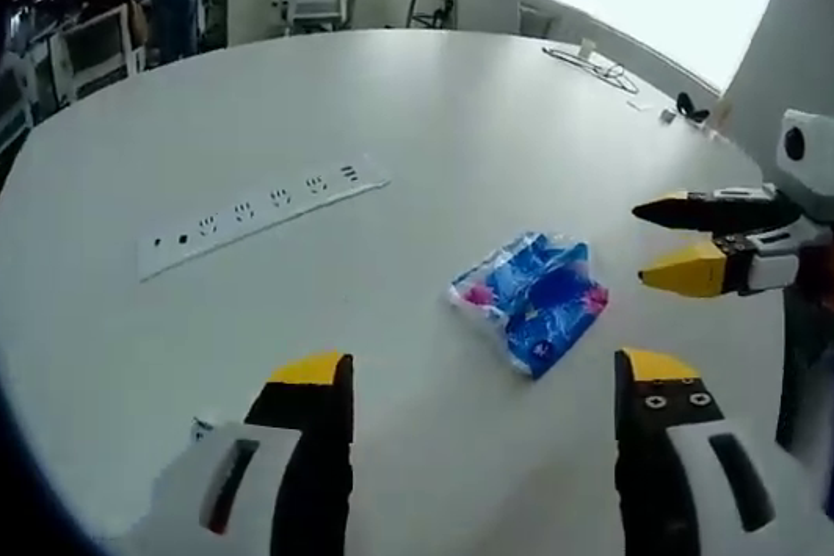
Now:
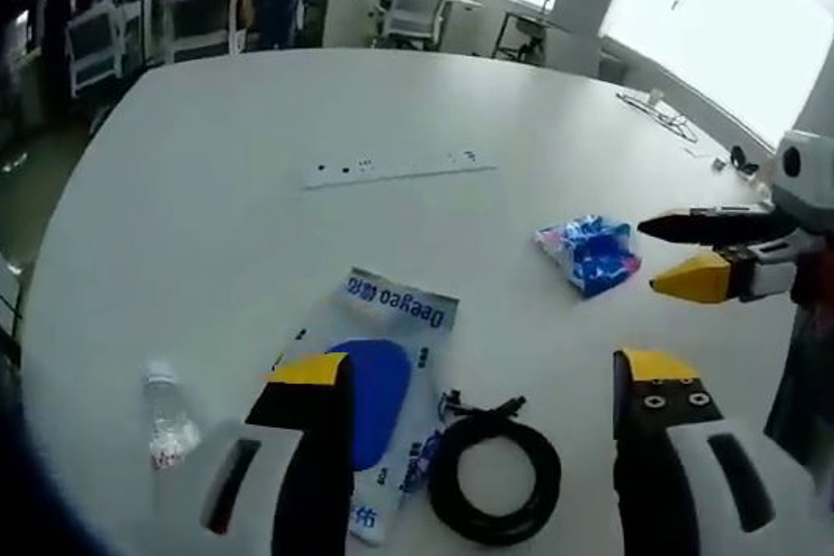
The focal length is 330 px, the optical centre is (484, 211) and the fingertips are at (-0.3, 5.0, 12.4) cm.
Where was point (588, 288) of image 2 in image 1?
[536, 369]
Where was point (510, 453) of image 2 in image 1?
out of view
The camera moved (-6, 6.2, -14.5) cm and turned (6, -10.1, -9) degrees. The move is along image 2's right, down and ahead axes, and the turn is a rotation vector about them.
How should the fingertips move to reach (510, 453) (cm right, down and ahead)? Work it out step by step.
In image 1: out of view, so can't triangulate
Depth ≈ 20.5 cm
Right of the camera ≈ 2.0 cm
Down from the camera ≈ 18.7 cm
From the fingertips = (right, down, depth) − fingertips = (2.0, 18.7, 20.5) − (-0.3, 5.0, 12.4) = (2.3, 13.7, 8.1) cm
Between the fingers? no
